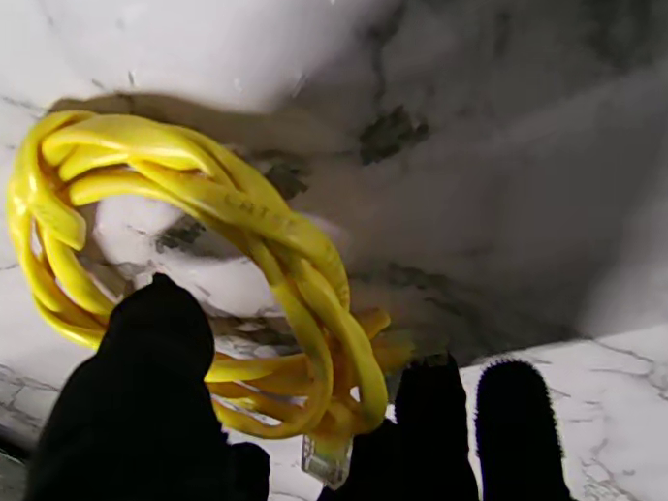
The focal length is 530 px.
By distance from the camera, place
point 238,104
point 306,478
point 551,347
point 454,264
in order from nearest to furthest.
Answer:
point 238,104
point 454,264
point 551,347
point 306,478

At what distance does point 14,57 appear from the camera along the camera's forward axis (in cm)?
9.2

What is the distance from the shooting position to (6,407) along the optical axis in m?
0.193

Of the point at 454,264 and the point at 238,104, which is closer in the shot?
the point at 238,104

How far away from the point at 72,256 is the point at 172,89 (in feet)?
0.153

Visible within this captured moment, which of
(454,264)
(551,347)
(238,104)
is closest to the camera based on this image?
(238,104)

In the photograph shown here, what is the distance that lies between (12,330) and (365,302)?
4.27 inches

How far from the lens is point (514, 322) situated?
14.8 cm

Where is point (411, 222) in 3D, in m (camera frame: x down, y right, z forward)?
(-0.006, 0.017, 0.121)

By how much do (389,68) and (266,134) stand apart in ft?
0.085

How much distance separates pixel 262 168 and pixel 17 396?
14.6 centimetres

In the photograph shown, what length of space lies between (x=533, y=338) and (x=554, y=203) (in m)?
0.052

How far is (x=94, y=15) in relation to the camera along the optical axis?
0.088 metres

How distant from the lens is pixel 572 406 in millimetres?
183

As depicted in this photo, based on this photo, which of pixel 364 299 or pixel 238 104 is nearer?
pixel 238 104

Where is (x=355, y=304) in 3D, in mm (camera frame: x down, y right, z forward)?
(15, 6, 142)

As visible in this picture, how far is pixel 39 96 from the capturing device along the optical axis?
3.85 inches

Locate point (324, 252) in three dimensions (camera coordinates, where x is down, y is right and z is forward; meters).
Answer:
(0.001, -0.002, 0.103)

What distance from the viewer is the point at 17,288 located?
0.457 ft

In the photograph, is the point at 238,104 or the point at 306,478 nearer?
the point at 238,104

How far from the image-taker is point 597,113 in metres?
0.101

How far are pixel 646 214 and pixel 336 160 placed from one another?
0.068m

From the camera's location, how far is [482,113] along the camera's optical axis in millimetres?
101
